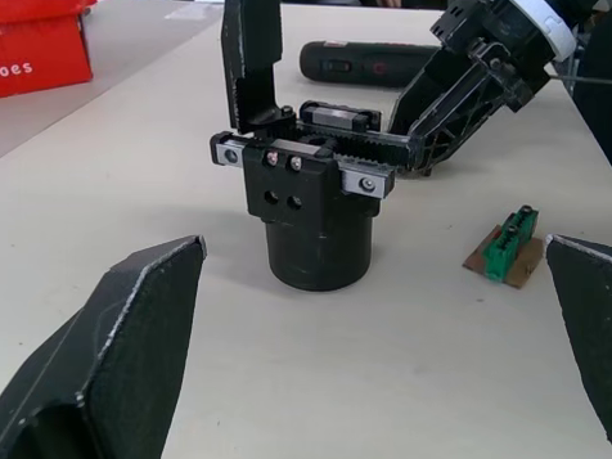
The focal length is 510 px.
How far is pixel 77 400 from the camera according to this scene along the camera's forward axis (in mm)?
59

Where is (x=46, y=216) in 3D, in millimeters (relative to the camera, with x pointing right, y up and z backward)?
(-141, 7, -283)

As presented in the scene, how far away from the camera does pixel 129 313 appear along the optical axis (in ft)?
0.229

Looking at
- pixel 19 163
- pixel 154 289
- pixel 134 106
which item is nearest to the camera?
pixel 154 289

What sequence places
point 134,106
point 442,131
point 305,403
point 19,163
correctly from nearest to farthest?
point 305,403 < point 442,131 < point 19,163 < point 134,106

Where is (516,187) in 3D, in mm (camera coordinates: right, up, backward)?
(123, 25, -290)

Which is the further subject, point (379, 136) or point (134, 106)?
point (134, 106)

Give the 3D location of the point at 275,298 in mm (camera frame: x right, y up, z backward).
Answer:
(-13, -30, -222)

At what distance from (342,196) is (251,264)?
0.068 metres

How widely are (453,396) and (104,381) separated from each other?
14.3 cm

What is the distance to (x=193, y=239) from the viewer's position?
0.096m

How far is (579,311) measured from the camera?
8.5 centimetres

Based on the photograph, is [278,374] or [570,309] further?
[278,374]

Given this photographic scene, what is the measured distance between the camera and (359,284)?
0.752 ft

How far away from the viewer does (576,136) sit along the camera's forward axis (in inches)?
13.81

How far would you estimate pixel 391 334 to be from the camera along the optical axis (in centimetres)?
20.3

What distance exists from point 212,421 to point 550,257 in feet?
0.409

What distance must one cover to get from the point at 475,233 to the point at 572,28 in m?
0.110

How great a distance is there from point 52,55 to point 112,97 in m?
0.060

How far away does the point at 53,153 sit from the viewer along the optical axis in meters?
0.350

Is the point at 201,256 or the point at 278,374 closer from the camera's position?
the point at 201,256

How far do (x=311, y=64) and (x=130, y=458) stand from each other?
41.7cm

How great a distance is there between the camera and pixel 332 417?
0.173 m
